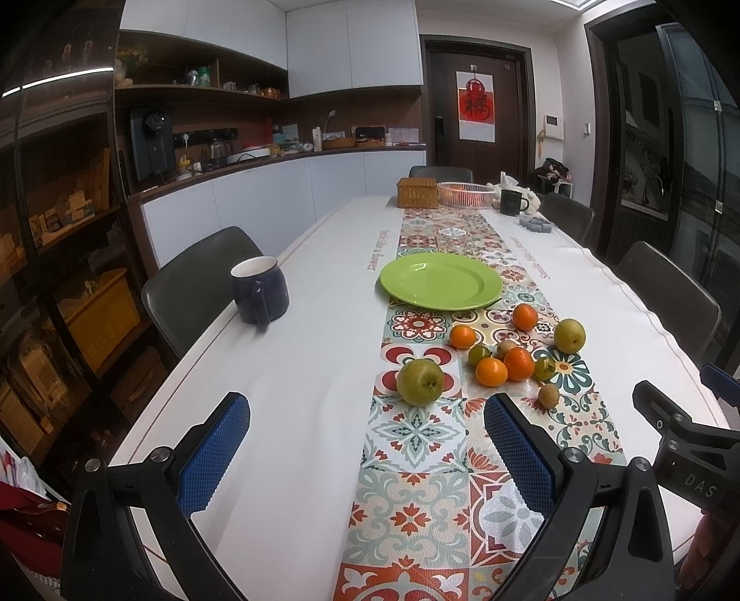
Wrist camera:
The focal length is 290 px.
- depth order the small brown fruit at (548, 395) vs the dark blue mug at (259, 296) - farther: the dark blue mug
